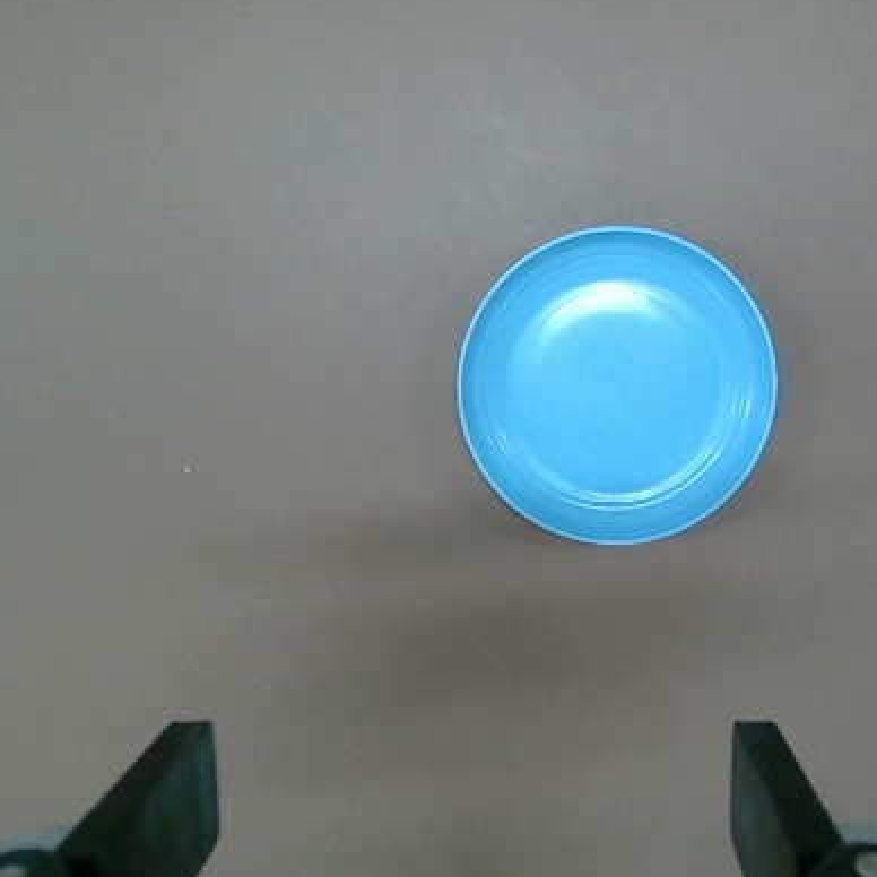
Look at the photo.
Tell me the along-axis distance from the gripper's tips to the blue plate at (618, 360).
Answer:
398 mm.
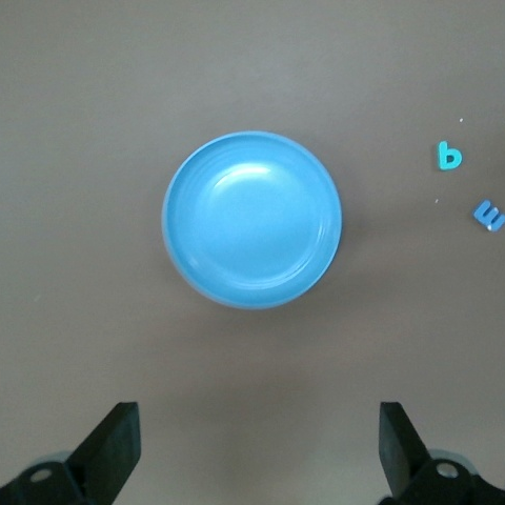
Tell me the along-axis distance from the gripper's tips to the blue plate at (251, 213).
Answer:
312 mm.
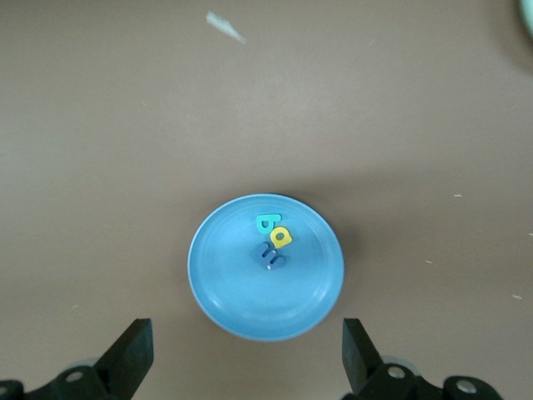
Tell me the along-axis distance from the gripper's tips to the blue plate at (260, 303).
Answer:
263 mm.
